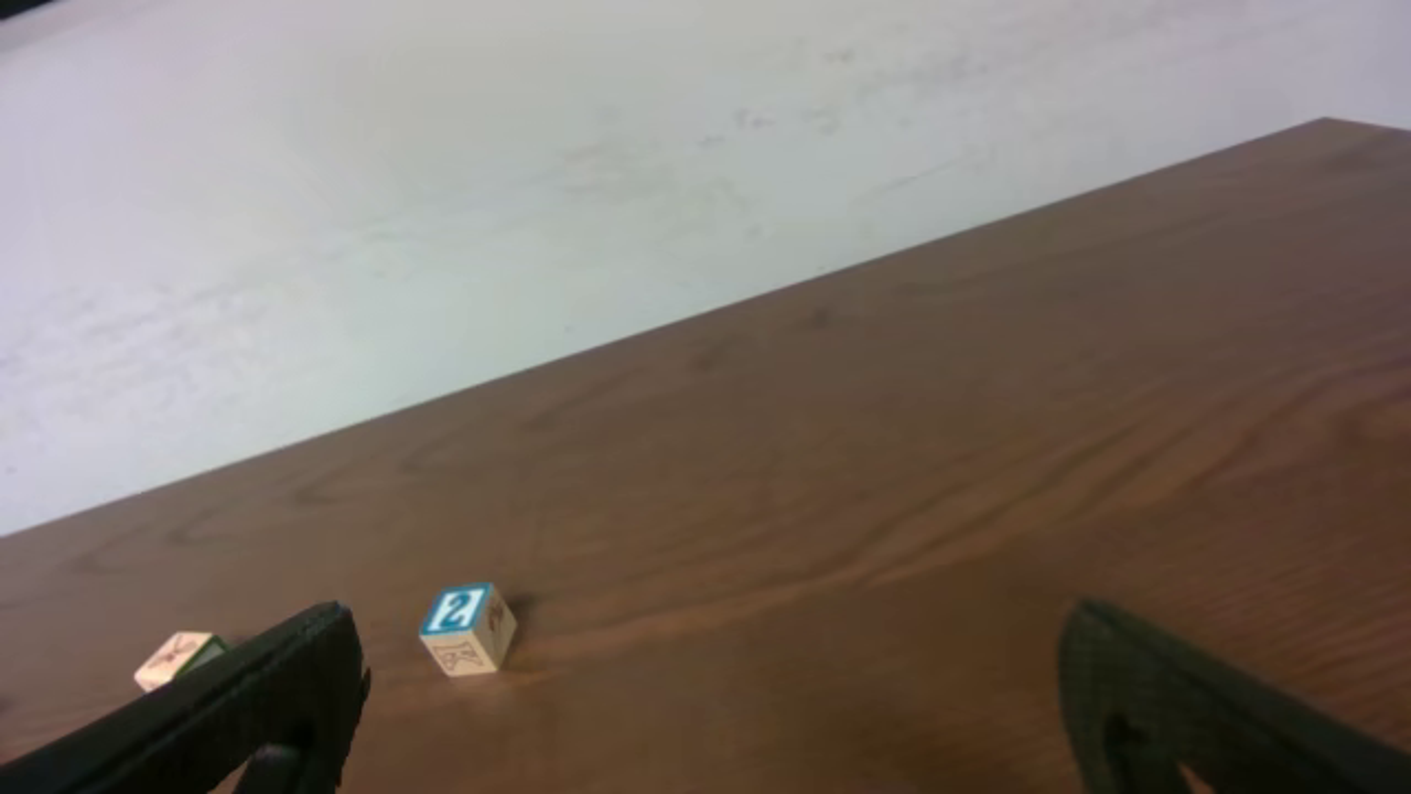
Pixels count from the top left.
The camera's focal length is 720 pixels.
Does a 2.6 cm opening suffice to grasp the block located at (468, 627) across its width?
No

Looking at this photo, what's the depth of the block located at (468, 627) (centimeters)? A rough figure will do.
~33 cm

